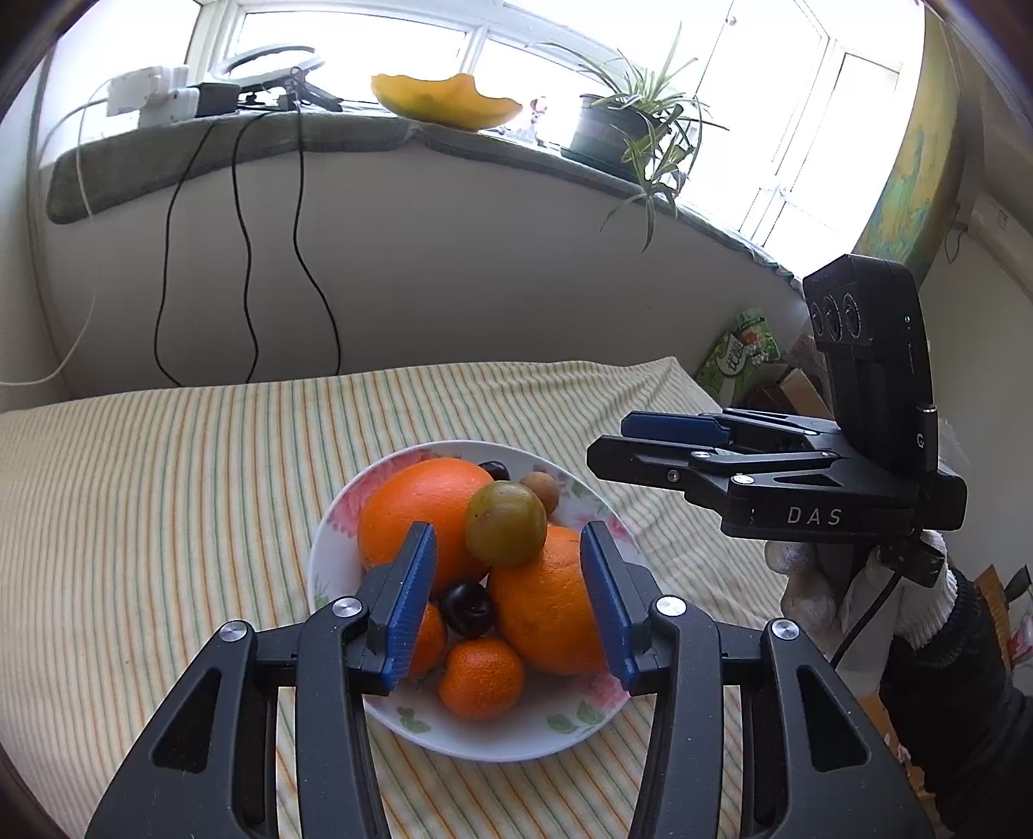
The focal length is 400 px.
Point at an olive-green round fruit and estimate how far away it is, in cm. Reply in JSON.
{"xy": [507, 519], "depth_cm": 14.3}
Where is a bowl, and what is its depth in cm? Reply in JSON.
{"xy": [557, 712], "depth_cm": 14.6}
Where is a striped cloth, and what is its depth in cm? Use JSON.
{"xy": [181, 482], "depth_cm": 18.2}
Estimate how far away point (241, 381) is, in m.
0.397
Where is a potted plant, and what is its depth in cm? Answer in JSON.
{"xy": [640, 132], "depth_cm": 37.0}
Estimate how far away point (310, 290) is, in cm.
38.0
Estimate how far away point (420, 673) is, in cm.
13.3
